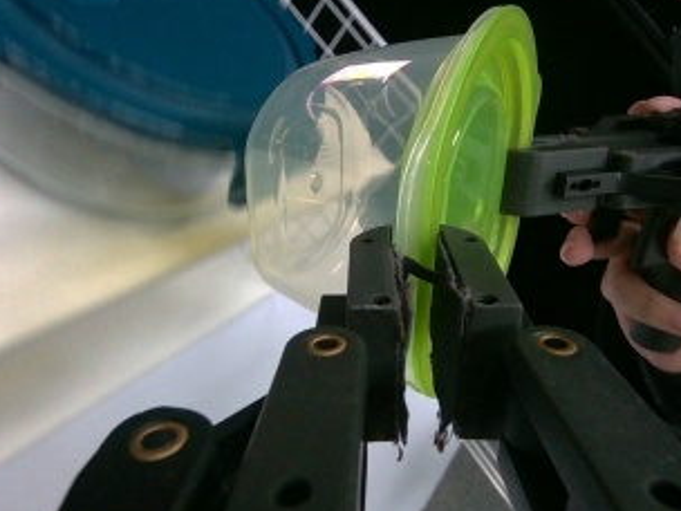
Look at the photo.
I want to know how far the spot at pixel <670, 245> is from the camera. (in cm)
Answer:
18.5 centimetres
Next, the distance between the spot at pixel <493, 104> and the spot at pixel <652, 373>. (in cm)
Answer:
19.4 centimetres
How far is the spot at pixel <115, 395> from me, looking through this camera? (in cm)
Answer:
35.8 centimetres
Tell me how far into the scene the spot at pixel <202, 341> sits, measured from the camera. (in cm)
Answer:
42.0 centimetres
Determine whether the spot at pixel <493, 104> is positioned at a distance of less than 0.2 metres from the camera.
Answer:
yep
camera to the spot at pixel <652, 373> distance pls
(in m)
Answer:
0.257 metres
